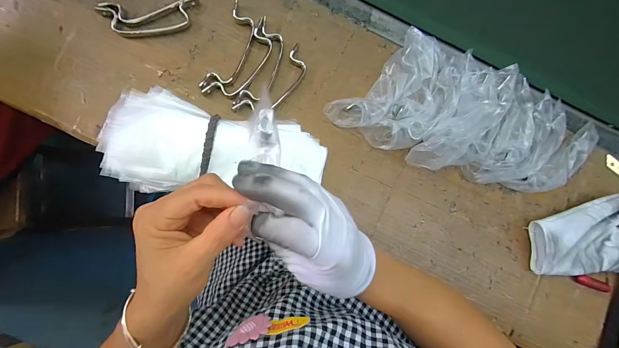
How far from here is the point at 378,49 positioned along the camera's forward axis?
1.325 ft

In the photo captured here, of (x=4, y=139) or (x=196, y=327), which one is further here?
(x=4, y=139)

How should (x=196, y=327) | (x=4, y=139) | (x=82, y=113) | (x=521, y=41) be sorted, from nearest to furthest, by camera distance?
1. (x=196, y=327)
2. (x=82, y=113)
3. (x=4, y=139)
4. (x=521, y=41)

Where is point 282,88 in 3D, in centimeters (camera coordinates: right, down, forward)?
(-3.8, -12.0, 39.3)

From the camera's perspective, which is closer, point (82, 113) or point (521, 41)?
point (82, 113)

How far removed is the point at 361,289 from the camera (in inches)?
9.59

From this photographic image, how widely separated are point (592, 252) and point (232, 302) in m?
0.485

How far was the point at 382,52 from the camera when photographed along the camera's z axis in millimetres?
404

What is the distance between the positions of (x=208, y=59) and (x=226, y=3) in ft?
0.278

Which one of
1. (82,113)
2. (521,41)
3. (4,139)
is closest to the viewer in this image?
(82,113)

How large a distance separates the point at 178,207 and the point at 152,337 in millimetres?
122

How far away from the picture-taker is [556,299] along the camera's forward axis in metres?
0.387

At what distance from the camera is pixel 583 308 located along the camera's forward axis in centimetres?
38.7

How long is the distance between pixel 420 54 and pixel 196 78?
1.035 ft

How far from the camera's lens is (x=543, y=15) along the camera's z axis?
0.526 m

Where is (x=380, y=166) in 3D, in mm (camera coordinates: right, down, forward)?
(100, -10, 391)

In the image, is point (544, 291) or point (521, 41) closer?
point (544, 291)

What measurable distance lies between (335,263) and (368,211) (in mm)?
196

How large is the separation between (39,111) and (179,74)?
183 mm

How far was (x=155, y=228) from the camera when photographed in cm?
19.8

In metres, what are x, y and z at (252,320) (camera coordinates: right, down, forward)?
(-0.049, 0.126, 0.239)

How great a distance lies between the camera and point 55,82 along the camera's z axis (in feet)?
1.212

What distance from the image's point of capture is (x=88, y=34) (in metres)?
0.377
